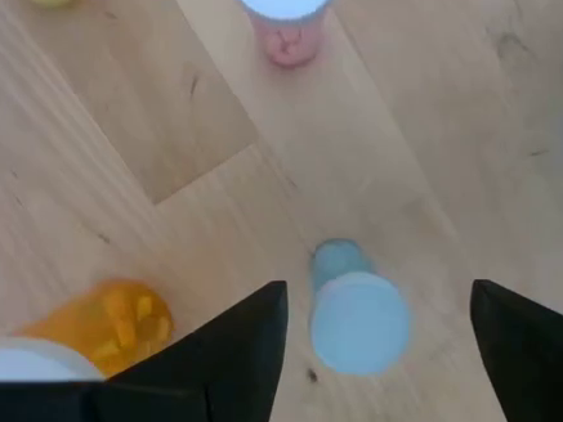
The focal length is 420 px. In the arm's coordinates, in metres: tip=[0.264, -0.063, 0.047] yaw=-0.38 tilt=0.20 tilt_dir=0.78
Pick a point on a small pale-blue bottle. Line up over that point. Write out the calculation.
Small pale-blue bottle: pixel (357, 311)
Where the gripper would land: (378, 295)
Error right in the picture ≈ -0.006 m
Error up in the picture ≈ -0.004 m
Picture right, in the arm's axes = (cos(yaw), sin(yaw)) = (cos(-0.38), sin(-0.38)) = (0.929, -0.371)
Picture up, in the arm's axes = (-sin(yaw), cos(yaw)) = (0.371, 0.929)
Move = error right * picture right + error up * picture up = -0.006 * (0.929, -0.371) + (-0.004) * (0.371, 0.929) = (-0.007, -0.001) m
Target = tip + move = (0.264, -0.063) + (-0.007, -0.001) = (0.257, -0.064) m
Distance to move = sqrt((-0.007)^2 + (-0.001)^2) = 0.007 m
Lined up before the move (within 0.02 m)? 0.007 < 0.02, so yes
